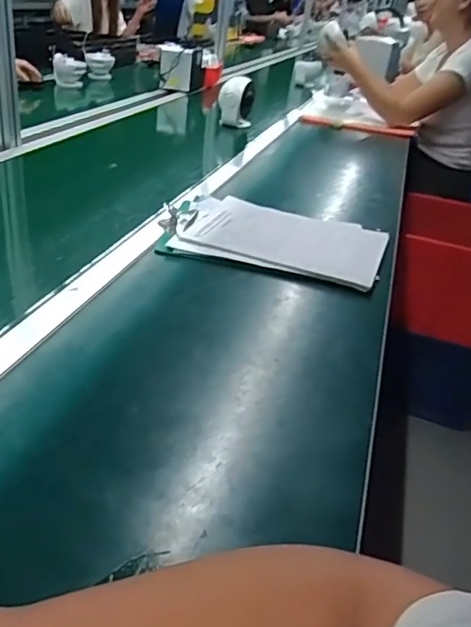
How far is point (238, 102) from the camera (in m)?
1.512
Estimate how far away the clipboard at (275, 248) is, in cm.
84.9
